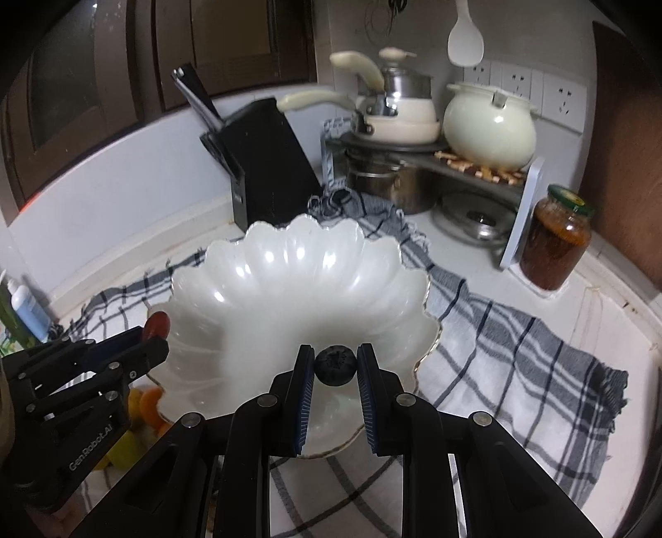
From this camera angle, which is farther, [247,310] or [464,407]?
[247,310]

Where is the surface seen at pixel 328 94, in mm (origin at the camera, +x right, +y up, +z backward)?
(-9, 281, -301)

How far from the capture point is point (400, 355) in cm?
21.6

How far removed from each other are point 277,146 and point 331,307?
0.268 m

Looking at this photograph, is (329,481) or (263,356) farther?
(263,356)

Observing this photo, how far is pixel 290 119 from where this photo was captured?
40.7cm

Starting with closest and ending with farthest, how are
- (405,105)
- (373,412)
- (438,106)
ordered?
(373,412), (405,105), (438,106)

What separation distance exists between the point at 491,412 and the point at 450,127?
0.389 m

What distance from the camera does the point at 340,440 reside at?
0.455 ft

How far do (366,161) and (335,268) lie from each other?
229 mm

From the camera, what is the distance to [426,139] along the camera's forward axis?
0.369 metres

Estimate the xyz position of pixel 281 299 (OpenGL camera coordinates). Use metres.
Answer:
(-0.064, -0.018, -0.308)

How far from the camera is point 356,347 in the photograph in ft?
0.838

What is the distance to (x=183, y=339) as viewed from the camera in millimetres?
237

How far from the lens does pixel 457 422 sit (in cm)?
6.5

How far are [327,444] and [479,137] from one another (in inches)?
15.74

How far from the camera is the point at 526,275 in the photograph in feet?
1.033

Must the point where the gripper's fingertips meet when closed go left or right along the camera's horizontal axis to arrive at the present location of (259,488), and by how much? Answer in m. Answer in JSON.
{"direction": "left", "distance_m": 0.018}

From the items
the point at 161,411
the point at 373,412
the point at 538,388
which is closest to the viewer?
the point at 373,412

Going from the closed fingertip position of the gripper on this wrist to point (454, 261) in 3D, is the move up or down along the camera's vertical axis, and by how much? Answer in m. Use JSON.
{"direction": "up", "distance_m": 0.072}

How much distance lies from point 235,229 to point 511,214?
534 millimetres

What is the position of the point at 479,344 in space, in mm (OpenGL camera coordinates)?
(161, -67, -245)

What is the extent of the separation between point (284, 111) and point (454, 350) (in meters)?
0.374

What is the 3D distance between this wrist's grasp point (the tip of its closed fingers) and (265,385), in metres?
0.136

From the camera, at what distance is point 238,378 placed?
0.235 m

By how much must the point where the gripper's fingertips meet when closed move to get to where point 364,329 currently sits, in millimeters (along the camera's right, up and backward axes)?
(31, -11, -140)

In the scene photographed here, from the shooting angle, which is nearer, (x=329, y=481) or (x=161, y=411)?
(x=161, y=411)
